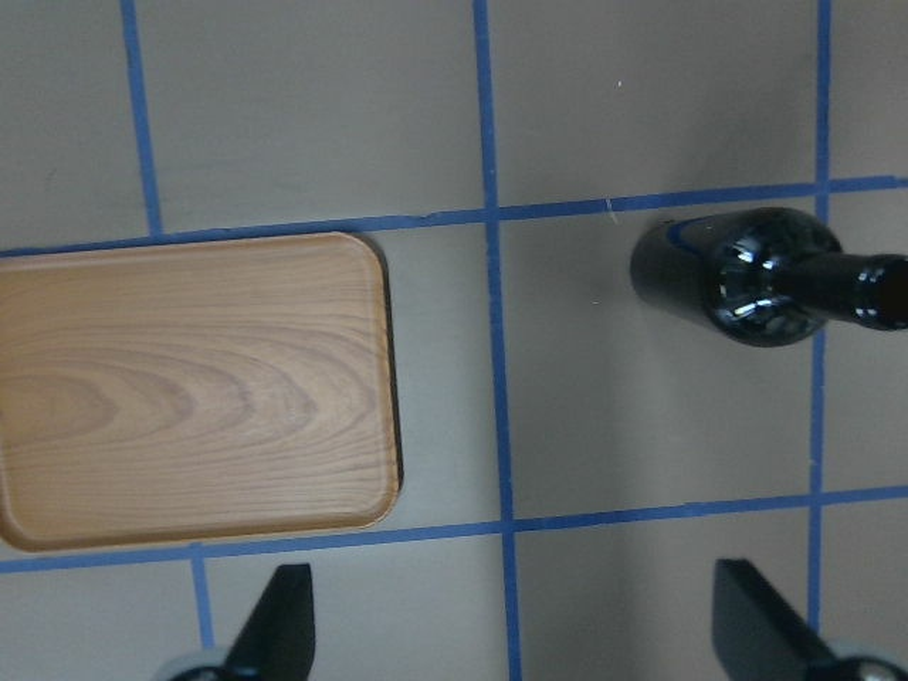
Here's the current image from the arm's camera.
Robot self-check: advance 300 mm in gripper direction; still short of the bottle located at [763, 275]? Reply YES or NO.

NO.

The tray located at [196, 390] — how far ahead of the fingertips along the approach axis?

0.334 m.

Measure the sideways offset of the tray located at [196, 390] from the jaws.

Left 0.212 m.

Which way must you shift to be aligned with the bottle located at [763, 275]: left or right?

Right.

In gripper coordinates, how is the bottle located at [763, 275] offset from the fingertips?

Right 0.136 m / up 0.072 m / forward 0.171 m.

